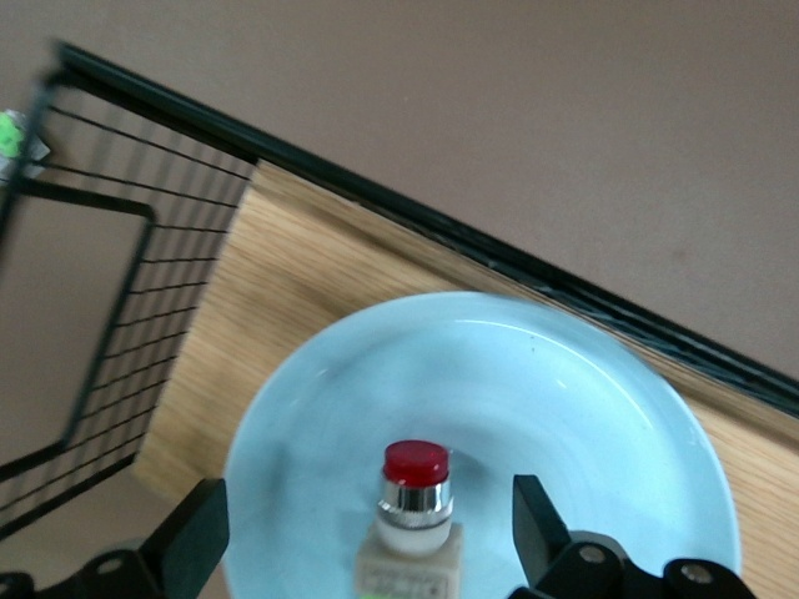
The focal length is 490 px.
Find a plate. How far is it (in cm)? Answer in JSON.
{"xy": [508, 381], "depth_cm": 18.4}
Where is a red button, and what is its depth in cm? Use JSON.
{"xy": [417, 464], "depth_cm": 17.1}
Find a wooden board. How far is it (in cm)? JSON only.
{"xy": [308, 258], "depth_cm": 19.5}
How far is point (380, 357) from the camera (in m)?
0.188
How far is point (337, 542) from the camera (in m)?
0.195
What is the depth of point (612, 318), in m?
0.126
